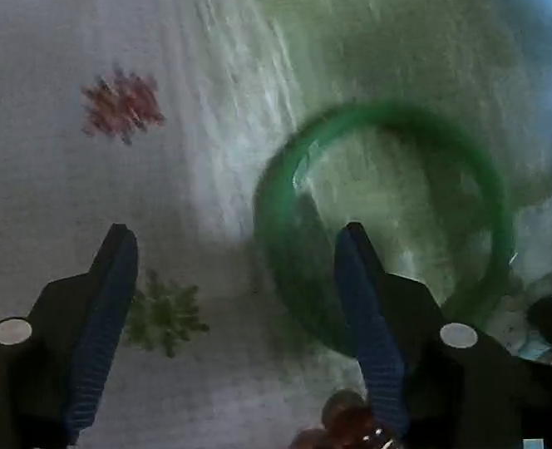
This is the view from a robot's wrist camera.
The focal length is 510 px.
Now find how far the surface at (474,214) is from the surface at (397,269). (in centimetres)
Around 3.0 centimetres.

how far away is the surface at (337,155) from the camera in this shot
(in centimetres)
Around 14.3 centimetres.

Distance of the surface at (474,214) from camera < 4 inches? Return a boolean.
False

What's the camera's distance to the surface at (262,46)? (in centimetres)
Around 14.5 centimetres.

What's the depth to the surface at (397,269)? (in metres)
Around 0.139 metres.

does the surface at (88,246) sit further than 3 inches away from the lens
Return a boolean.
True

